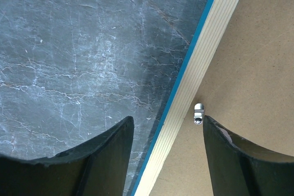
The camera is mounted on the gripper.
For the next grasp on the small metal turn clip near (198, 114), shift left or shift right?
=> Right
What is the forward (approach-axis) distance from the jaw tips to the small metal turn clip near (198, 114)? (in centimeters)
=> 0.5 centimeters
